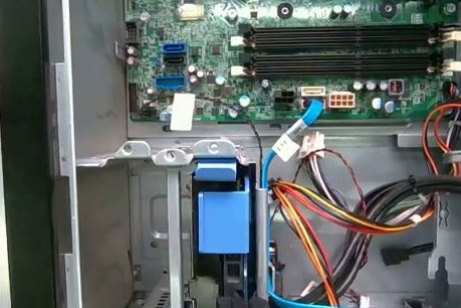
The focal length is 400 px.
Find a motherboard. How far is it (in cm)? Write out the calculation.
Location: (261, 14)
Edge pixels: (127, 18), (459, 18)
Size in the image = 459 − 127 = 332 px
Physical size ≈ 24.4 cm
Distance from the camera = focal length × physical size ÷ size in the image = 400 × 24.4 ÷ 332 = 29.4 cm
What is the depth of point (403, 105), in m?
0.29
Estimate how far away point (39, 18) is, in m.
0.15
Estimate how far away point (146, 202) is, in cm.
32.6
